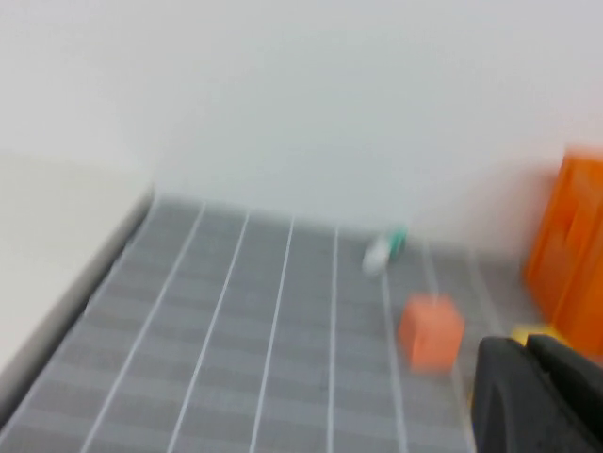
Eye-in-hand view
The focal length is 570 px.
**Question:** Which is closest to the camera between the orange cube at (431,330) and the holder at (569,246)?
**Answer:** Out of the orange cube at (431,330) and the holder at (569,246), closest to the camera is the orange cube.

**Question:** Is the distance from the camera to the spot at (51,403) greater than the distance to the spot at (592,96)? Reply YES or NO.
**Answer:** NO

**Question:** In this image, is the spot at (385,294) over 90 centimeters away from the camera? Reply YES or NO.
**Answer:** NO

